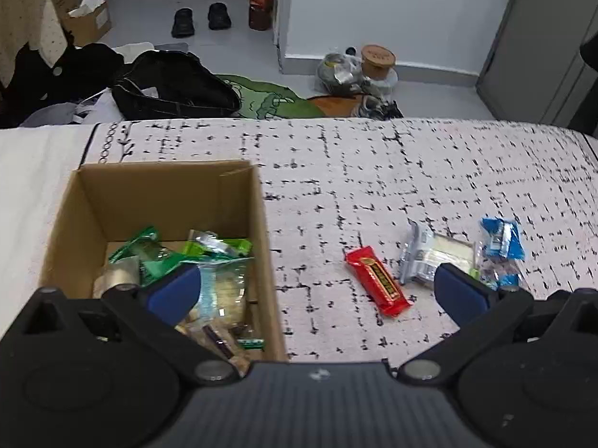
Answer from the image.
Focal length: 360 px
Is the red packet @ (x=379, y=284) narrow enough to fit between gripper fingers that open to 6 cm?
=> yes
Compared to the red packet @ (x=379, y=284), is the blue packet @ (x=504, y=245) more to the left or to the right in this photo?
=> right
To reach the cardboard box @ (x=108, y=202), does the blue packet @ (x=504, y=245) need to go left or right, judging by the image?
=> left
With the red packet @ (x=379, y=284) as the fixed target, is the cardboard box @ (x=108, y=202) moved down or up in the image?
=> down
